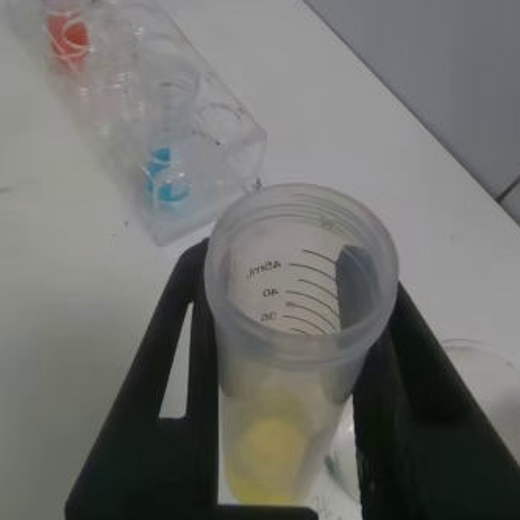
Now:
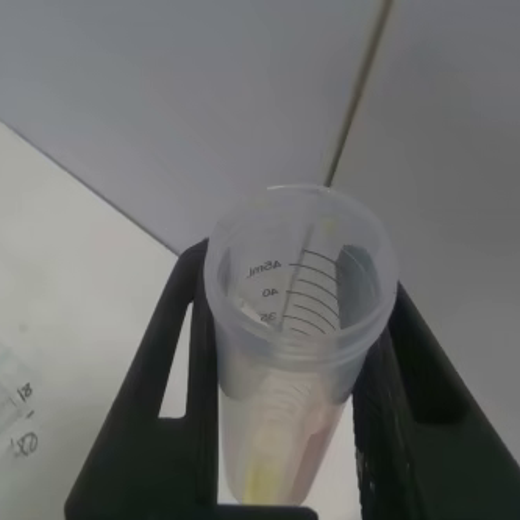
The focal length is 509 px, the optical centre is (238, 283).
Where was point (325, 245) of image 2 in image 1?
moved
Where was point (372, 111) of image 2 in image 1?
out of view
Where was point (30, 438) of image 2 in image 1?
hidden
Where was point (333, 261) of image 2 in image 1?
moved
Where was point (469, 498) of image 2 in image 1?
on the gripper
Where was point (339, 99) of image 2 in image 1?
out of view
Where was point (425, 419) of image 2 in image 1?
on the gripper
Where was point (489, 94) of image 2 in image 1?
out of view
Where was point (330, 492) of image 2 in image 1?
out of view
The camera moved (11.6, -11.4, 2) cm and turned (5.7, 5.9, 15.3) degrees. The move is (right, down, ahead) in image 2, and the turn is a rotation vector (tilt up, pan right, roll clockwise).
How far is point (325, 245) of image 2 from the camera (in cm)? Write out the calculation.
Same point in image 1: it moved, so can't triangulate
Estimated depth ≈ 11.6 cm
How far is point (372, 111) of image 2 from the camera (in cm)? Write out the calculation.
Same point in image 1: out of view, so can't triangulate
Estimated depth ≈ 23.1 cm
